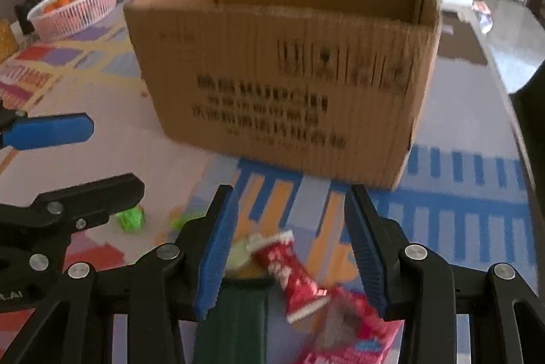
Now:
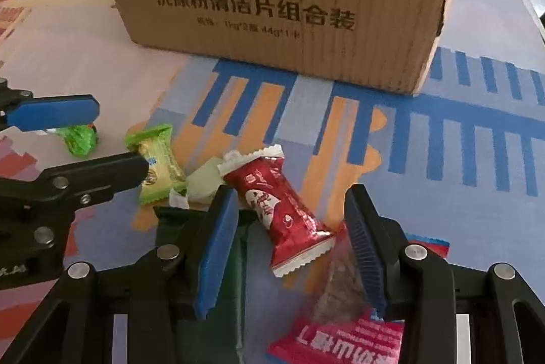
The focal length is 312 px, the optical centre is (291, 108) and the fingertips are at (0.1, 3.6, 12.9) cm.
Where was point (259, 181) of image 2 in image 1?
[277, 257]
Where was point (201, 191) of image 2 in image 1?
[234, 263]
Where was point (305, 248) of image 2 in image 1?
[310, 302]
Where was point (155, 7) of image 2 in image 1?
[191, 116]
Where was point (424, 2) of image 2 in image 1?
[397, 132]
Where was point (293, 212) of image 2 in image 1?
[301, 278]
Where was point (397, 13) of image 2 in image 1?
[377, 139]
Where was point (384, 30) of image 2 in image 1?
[368, 150]
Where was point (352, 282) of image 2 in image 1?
[342, 322]
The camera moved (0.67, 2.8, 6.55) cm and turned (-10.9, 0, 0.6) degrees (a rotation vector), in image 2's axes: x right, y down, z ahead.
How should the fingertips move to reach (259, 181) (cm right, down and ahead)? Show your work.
Match in image 1: (277, 257)
Lens distortion: significant, but it mostly cancels in the depth
With the camera's turn undone = (277, 257) rotated by (10.9, 0, -0.6) degrees = (279, 190)
Disparity in x = 279 - 259 = 20 px
Pixels from centre = 279 - 291 = -12 px
Depth = (focal length · move right - pixels from centre · move ahead) / disparity = (312 · 0.67 - (-12) · 6.55) / 20 = (209.04 - (-78.6)) / 20 = 287.64 / 20 = 14.4 cm
Right of the camera = (x - centre x) · depth / focal length = (259 - 291) · 14.4 / 312 = -1.5 cm
Down from the camera = (y - centre y) · depth / focal length = (181 - 108) · 14.4 / 312 = 3.4 cm
From the fingertips = (right, down, depth) - fingertips = (-1.5, 3.4, 14.4) - (0.1, 3.6, 12.9) = (-1.6, -0.2, 1.5) cm
Would closing now pinch that exact spot? maybe
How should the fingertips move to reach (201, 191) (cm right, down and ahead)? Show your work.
Match in image 1: (234, 263)
Lens distortion: significant, but it mostly cancels in the depth
With the camera's turn undone = (234, 263) rotated by (10.9, 0, -0.6) degrees = (239, 195)
Disparity in x = 239 - 201 = 38 px
Pixels from centre = 239 - 291 = -52 px
Depth = (focal length · move right - pixels from centre · move ahead) / disparity = (312 · 0.67 - (-52) · 6.55) / 38 = (209.04 - (-340.6)) / 38 = 549.64 / 38 = 14.5 cm
Right of the camera ≈ -4.4 cm
Down from the camera ≈ 4.0 cm
From the fingertips = (right, down, depth) - fingertips = (-4.4, 4.0, 14.5) - (0.1, 3.6, 12.9) = (-4.5, 0.4, 1.6) cm
Would closing now pinch that exact spot? maybe
